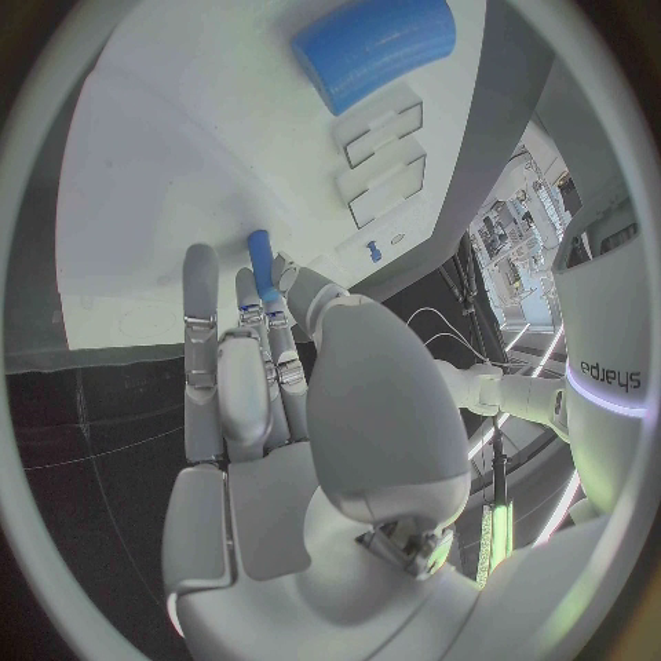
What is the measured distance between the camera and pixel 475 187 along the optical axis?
0.658ft

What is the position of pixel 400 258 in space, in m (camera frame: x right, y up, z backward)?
(0.152, 0.116, -0.346)

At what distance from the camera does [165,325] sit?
0.17m

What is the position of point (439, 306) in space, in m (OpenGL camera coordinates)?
(0.507, 0.083, -0.720)

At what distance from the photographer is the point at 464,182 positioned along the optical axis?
0.18m

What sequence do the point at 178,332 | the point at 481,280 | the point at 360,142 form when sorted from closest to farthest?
1. the point at 360,142
2. the point at 178,332
3. the point at 481,280

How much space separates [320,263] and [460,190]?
0.22 meters

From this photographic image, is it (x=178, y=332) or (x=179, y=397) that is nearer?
(x=178, y=332)

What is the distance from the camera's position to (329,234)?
179mm

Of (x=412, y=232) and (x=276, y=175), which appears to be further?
(x=412, y=232)

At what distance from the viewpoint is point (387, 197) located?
131 millimetres

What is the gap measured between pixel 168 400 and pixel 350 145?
2.740 feet

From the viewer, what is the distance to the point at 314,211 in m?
0.14

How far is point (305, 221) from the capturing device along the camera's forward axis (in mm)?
147

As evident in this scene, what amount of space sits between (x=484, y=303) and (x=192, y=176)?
1762 mm

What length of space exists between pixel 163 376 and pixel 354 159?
0.82 m

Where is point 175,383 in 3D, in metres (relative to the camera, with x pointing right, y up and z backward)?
(-0.595, -0.172, -0.592)

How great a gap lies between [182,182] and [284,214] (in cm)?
7.5

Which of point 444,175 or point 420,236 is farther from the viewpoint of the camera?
point 420,236

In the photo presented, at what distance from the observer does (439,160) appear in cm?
13.1

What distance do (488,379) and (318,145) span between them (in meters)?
0.56

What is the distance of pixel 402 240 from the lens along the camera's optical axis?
26.2 centimetres

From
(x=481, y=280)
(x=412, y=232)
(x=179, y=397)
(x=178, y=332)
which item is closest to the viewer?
(x=178, y=332)
